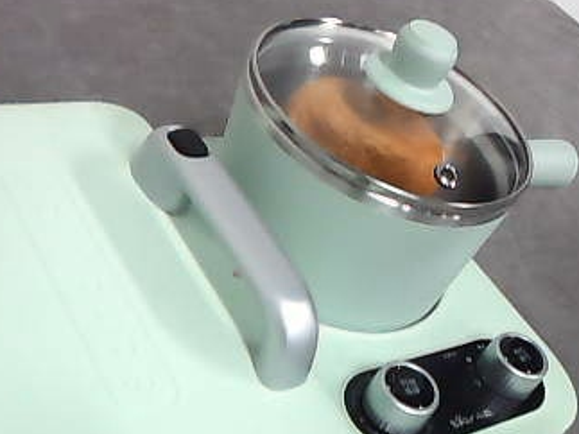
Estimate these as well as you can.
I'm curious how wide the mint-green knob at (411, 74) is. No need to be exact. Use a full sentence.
Width-wise, the mint-green knob at (411, 74) comes in at 0.04 m.
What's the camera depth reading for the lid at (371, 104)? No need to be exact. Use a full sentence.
The z-distance from the camera to the lid at (371, 104) is 0.41 m.
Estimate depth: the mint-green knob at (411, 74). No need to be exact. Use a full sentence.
The mint-green knob at (411, 74) sits 0.40 m from the camera.
